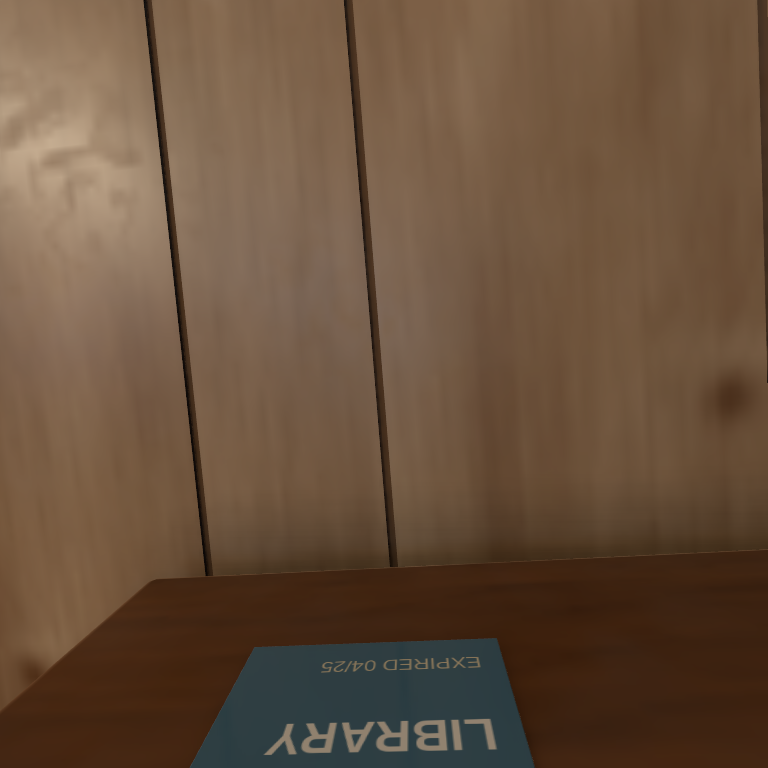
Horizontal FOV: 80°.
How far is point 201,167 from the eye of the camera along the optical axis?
24.2 cm

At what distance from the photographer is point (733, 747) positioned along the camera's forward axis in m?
0.110

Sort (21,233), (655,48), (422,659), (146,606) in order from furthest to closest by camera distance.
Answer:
(21,233) → (655,48) → (146,606) → (422,659)

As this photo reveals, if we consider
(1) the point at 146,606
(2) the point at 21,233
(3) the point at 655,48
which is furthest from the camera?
(2) the point at 21,233

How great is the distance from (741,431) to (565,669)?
17.0 centimetres

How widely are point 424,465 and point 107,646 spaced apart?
156mm

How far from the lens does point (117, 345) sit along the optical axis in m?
0.252

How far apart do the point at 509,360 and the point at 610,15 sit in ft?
0.578

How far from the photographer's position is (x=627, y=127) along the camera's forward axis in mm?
227

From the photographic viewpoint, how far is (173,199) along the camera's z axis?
9.62 inches

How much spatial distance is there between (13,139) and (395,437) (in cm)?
26.4

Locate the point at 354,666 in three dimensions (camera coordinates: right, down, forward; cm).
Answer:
(-1.0, 9.2, 14.8)

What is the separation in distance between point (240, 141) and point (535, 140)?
0.153 m

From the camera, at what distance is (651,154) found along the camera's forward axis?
0.228 meters

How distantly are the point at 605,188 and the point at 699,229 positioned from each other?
2.01 inches

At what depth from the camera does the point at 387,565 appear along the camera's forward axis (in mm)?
251

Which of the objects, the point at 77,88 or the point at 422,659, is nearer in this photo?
the point at 422,659

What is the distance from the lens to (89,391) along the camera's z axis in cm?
25.5

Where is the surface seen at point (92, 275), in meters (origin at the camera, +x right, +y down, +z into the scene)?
(-0.160, -0.060, 0.250)

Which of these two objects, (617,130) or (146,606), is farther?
(617,130)

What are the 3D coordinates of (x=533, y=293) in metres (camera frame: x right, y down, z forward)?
(0.078, -0.047, 0.236)

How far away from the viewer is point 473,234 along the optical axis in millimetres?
236
